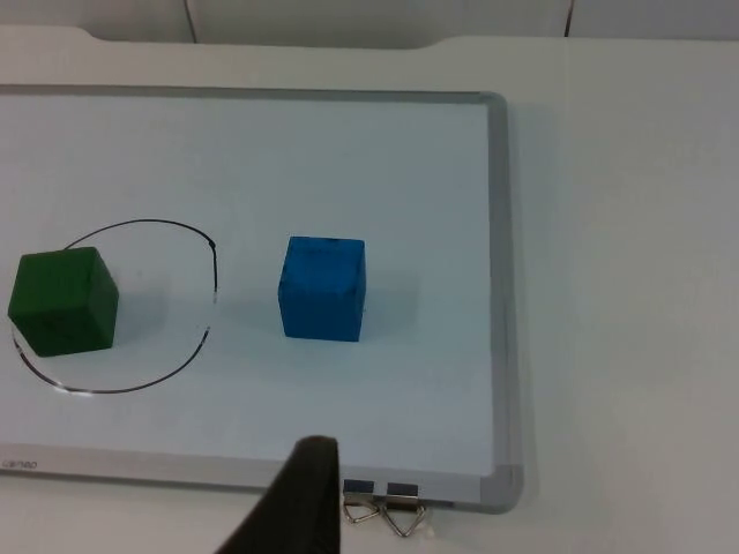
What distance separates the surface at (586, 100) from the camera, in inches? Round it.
25 in.
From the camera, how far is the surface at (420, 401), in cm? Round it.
44 cm.
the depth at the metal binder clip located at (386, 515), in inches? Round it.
16 in.
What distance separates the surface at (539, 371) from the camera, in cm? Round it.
45 cm.
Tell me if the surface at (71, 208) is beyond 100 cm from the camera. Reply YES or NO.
NO.
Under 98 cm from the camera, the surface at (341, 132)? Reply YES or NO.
YES.
